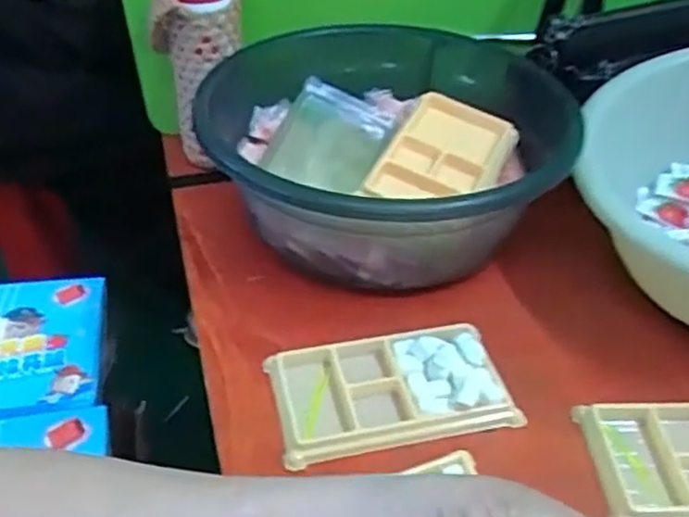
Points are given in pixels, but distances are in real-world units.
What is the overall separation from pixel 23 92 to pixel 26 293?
18.69 inches

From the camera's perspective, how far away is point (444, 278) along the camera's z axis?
1.626 feet

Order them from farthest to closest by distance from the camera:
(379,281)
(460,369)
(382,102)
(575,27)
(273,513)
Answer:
(382,102) → (575,27) → (379,281) → (460,369) → (273,513)

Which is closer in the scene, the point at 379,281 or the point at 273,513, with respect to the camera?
the point at 273,513

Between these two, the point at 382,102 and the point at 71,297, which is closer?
the point at 382,102

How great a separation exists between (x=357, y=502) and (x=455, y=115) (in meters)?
0.34

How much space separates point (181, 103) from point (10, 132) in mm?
568

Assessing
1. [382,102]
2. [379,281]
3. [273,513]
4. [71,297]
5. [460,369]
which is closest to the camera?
[273,513]

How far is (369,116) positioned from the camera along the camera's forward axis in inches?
22.63

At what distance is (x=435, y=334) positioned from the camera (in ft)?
1.47

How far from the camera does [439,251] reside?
467 millimetres

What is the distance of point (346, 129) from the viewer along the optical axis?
0.57m

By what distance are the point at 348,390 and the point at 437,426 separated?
0.06m

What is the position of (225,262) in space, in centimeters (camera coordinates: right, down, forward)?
(-8.7, 0.3, 52.4)

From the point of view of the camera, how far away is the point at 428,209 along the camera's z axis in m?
0.40

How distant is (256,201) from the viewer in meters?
0.47

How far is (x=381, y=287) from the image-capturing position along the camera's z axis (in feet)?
1.59

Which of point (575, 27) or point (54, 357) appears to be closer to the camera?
point (575, 27)

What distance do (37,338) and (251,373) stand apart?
284mm

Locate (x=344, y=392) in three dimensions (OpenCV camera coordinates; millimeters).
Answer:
(0, 78, 419)

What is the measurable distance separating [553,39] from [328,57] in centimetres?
17.5

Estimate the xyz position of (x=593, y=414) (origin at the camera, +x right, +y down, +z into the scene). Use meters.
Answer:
(0.141, 0.088, 0.406)

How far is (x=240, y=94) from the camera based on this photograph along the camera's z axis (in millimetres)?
575
